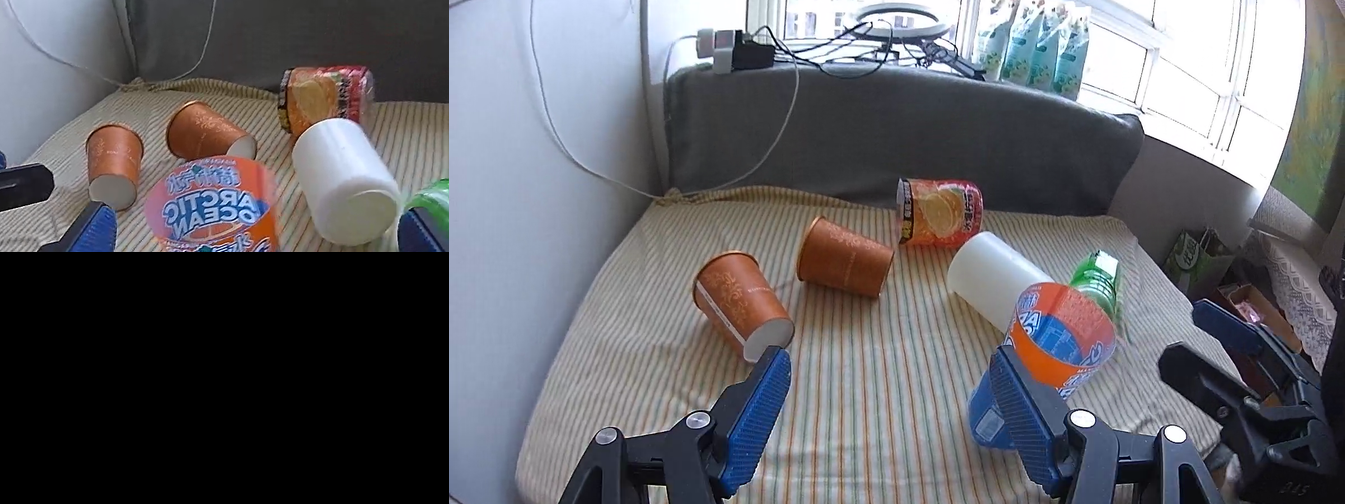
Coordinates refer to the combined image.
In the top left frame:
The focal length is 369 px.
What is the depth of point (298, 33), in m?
0.52
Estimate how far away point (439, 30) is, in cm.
43.4
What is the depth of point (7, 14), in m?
0.48
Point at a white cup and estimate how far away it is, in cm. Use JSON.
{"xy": [344, 189], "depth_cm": 24.5}
